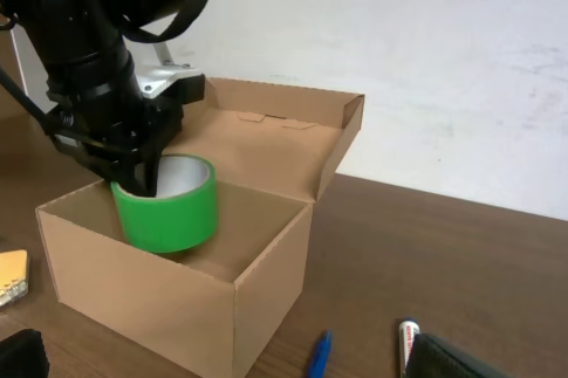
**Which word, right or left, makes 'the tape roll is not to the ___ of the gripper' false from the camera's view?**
left

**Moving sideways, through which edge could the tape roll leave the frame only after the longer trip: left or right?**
right

